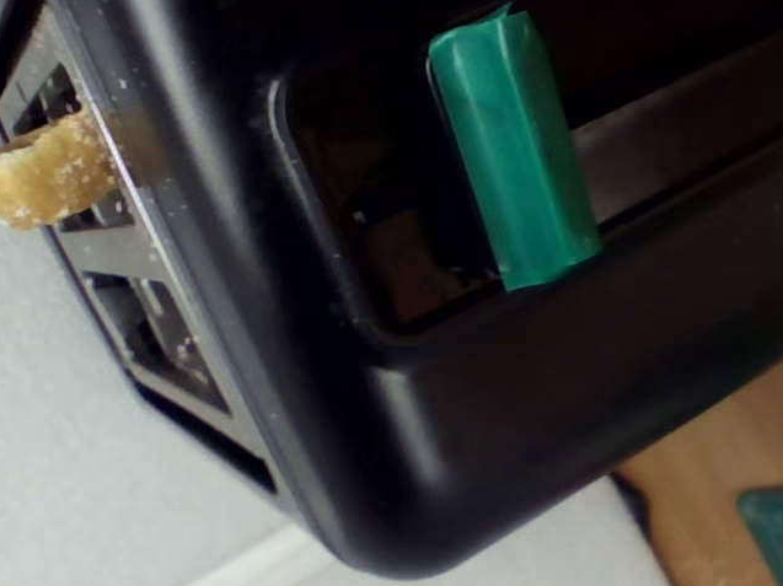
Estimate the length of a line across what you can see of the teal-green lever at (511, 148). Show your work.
True span ≈ 2.6 cm
Edges: (462, 165), (568, 130)
Span in the image = sqrt((568 - 462)^2 + (165 - 130)^2) = 112 px
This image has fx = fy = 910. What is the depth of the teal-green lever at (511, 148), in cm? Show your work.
Depth = focal length * true span / span in the image = 910 * 2.6 / 112 = 21.1 cm
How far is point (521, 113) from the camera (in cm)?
20.6
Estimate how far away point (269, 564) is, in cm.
59.7
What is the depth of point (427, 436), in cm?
24.0
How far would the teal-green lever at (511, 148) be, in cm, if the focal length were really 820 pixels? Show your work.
Depth = focal length * true span / span in the image = 820 * 2.6 / 112 = 19.0 cm
